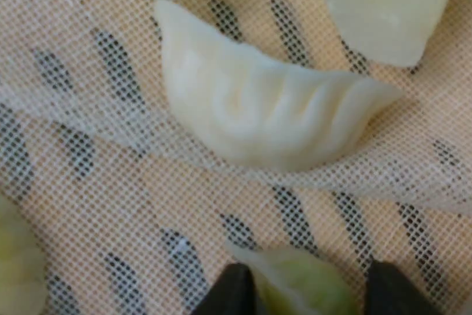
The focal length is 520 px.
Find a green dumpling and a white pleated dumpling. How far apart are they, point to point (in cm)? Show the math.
Green dumpling: at (310, 299), depth ≈ 10.3 cm
White pleated dumpling: at (263, 110), depth ≈ 10.7 cm
Offset across the image ≈ 3.9 cm
Depth offset = 10.7 − 10.3 = 0.4 cm
Straight-line distance = √(offset across the image² + depth offset²) = √(3.9² + 0.4²) = 3.9 cm
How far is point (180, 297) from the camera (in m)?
0.114
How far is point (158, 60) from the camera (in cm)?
11.6
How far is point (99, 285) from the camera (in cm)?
11.1
